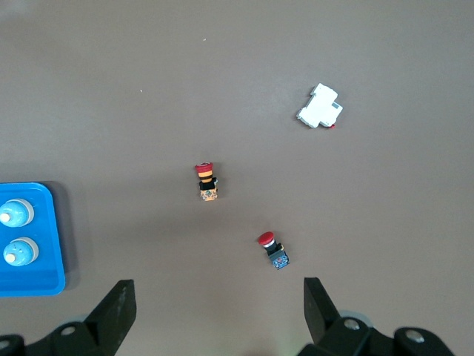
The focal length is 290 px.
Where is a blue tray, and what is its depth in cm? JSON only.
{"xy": [41, 277], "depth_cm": 67.5}
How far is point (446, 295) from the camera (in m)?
0.657
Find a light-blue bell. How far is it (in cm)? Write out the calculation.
Position in the image: (17, 213)
Endpoints: (17, 199), (17, 226)
Apparent size = 226 − 199 = 27 px
True size ≈ 6.0 cm
Distance = focal length × true size ÷ apparent size = 290 × 6.0 ÷ 27 = 64.4 cm
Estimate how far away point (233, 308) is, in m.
0.680
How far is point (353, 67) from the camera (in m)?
0.578
